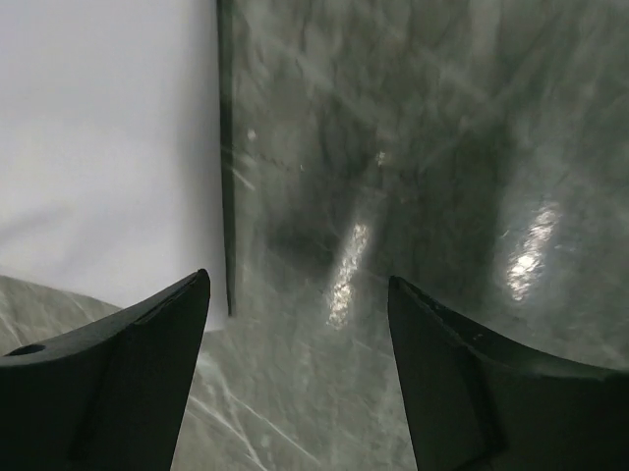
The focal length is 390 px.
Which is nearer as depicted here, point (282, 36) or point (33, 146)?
point (282, 36)

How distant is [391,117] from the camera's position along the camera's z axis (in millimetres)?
141

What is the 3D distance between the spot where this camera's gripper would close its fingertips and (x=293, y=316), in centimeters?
3.4

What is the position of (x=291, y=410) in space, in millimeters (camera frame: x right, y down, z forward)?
(-11, 87, 192)

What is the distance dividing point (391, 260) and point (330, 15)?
0.312ft

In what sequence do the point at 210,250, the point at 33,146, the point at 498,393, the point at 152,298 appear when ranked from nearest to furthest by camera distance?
the point at 498,393, the point at 152,298, the point at 210,250, the point at 33,146

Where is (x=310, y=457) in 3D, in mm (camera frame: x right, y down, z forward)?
(-2, 113, 196)

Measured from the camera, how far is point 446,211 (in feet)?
0.469

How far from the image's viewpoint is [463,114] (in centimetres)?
13.3

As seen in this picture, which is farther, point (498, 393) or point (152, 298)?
point (152, 298)

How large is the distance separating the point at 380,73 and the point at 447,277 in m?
0.081

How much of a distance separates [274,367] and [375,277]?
72 mm

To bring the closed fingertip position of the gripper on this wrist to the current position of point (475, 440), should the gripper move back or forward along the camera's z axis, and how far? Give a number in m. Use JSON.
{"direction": "back", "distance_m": 0.079}

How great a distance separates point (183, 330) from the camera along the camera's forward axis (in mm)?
121

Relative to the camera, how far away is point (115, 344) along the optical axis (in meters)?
0.081

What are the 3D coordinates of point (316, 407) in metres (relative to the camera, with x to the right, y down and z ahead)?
(0.002, 0.083, 0.186)

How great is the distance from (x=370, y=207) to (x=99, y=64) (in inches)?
5.61

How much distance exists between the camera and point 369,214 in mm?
153

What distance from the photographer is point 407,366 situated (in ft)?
0.393

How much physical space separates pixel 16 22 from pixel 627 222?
27.6cm

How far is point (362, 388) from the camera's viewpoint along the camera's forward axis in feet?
0.573

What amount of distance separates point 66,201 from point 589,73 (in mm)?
239

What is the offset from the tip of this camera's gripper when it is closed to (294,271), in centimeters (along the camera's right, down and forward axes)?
(-0.2, -0.3, 2.2)

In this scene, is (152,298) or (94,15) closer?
(152,298)

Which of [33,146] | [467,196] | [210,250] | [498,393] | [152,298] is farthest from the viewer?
[33,146]

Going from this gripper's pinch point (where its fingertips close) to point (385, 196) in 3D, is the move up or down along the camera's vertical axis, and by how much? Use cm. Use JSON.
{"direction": "up", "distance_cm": 3.4}

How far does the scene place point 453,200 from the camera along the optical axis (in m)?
0.141
